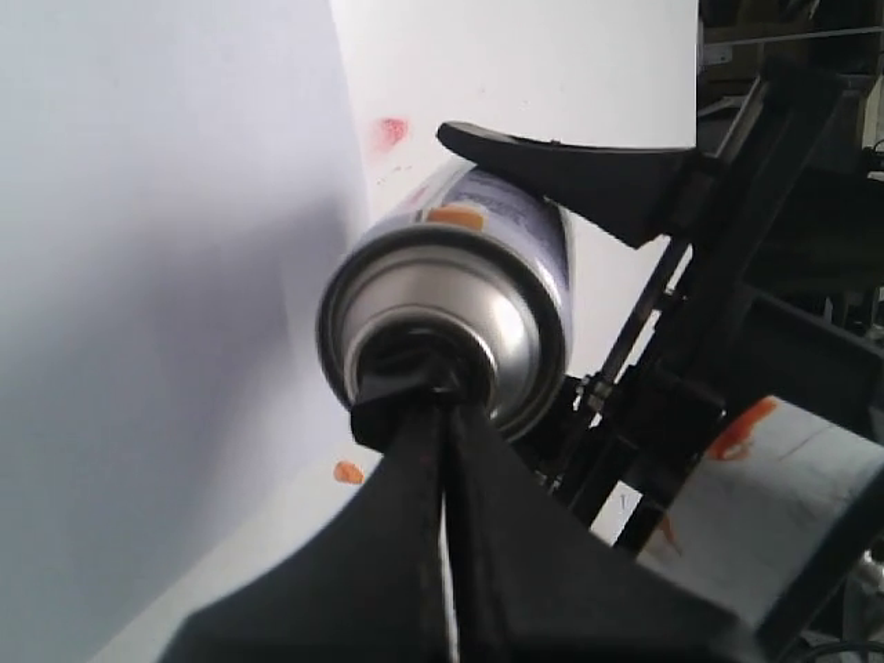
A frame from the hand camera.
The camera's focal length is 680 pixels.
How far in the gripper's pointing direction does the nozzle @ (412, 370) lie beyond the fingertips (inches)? 0.3
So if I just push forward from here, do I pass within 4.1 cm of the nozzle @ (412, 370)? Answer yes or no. yes
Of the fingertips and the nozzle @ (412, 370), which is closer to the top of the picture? the nozzle @ (412, 370)
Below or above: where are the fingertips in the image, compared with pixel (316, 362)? below
